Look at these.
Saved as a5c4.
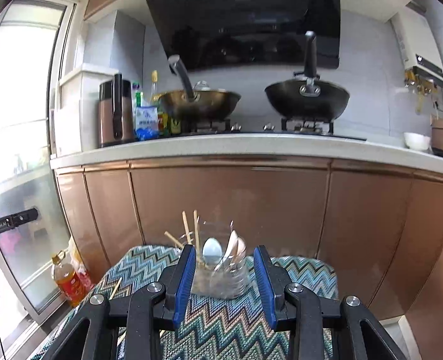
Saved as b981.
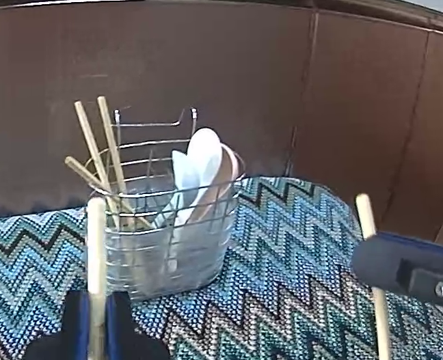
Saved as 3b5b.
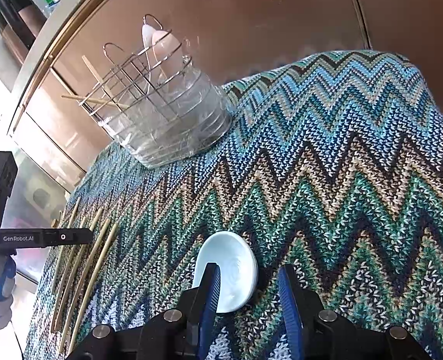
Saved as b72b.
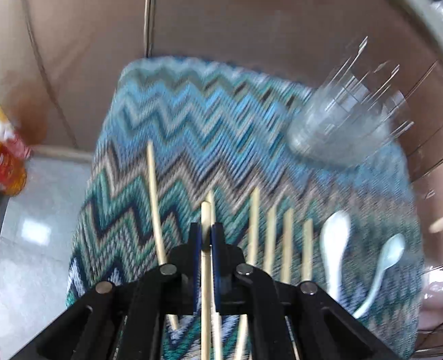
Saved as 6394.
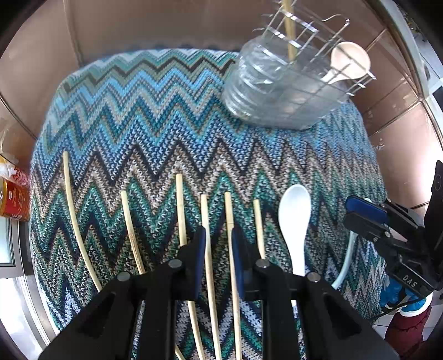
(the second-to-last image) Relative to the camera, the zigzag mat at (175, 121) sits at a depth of 26.8cm.
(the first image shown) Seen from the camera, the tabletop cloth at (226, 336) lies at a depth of 28.0cm.
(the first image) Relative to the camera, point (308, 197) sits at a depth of 45.6cm.
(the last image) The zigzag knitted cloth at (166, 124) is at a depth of 16.1cm.
